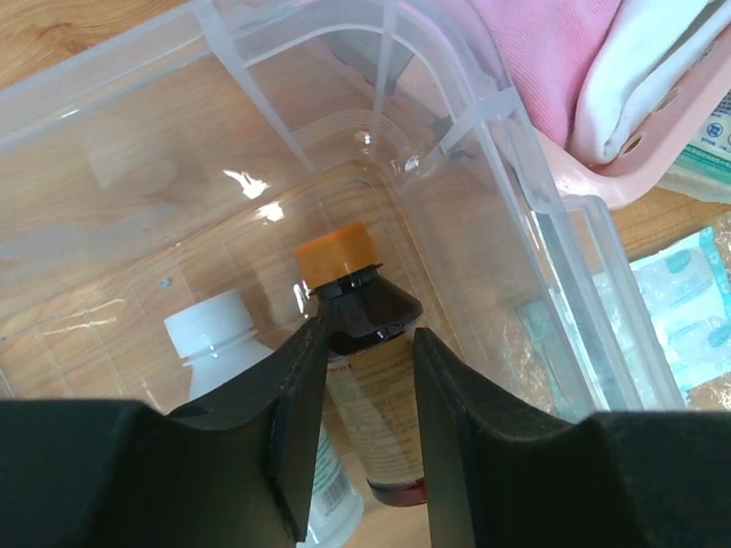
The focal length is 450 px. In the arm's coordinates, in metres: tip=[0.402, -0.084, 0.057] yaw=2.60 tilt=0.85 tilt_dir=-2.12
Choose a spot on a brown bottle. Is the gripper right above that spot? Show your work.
Brown bottle: pixel (371, 314)
Spot straight below the gripper: (370, 333)
Gap right in the picture ≈ 0.000 m
Gap up in the picture ≈ 0.007 m
Picture right, in the arm's axes = (cos(yaw), sin(yaw)) = (cos(2.60), sin(2.60)) = (-0.857, 0.516)
Picture up, in the arm's axes = (-sin(yaw), cos(yaw)) = (-0.516, -0.857)
Move = gap right * picture right + gap up * picture up = 0.000 * (-0.857, 0.516) + 0.007 * (-0.516, -0.857) = (-0.004, -0.006) m
Target = tip + move = (0.402, -0.084) + (-0.004, -0.006) = (0.398, -0.090) m
Distance to move = sqrt((-0.004)^2 + (-0.006)^2) = 0.007 m
Lined up (within 0.02 m)? 0.007 < 0.02, so yes
